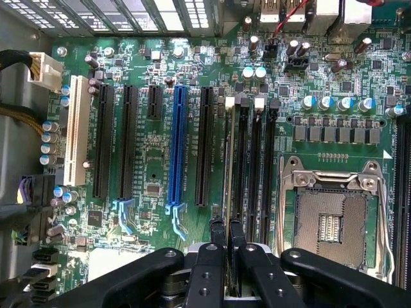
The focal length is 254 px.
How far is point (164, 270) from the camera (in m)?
0.095
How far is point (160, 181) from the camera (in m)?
0.200
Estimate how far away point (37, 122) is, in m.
0.204
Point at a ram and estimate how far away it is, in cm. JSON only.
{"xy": [226, 167], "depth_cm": 19.1}
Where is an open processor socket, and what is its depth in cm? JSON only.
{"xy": [327, 221], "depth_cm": 18.4}
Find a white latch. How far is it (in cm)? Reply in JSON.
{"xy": [228, 101], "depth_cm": 17.7}
